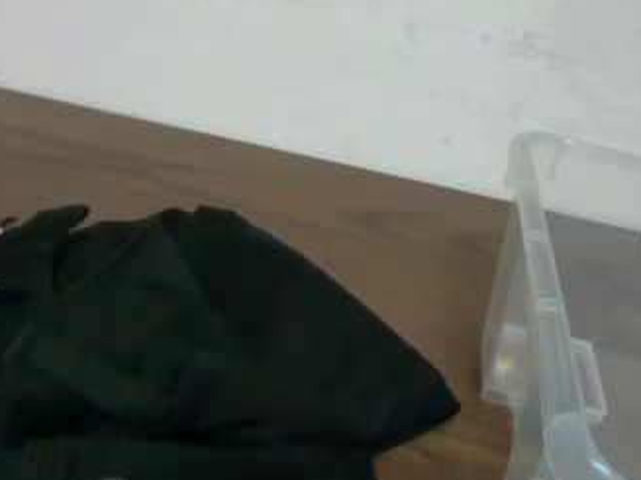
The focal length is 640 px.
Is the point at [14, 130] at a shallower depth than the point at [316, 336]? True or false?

false

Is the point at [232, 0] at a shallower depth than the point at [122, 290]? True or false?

false

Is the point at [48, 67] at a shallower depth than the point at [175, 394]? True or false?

false

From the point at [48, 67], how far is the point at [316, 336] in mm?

447

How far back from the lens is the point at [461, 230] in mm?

538

